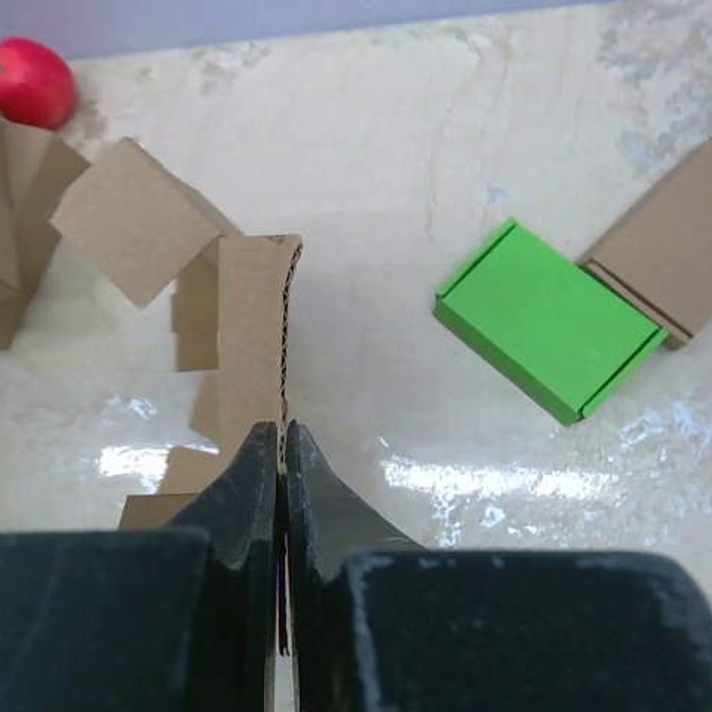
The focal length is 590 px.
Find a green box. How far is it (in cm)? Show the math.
Pixel: (564, 337)
Opposite edges: (470, 258), (619, 382)
Size in the image = √((619 - 470)² + (382 - 258)²) = 194 px
Physical size ≈ 13.0 cm
Depth = focal length × physical size / size in the image = 590 × 13.0 / 194 = 39.5 cm
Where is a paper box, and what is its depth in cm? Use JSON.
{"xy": [46, 166], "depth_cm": 48.3}
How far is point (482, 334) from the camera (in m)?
0.403
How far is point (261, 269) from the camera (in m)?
0.171
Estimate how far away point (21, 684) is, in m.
0.029
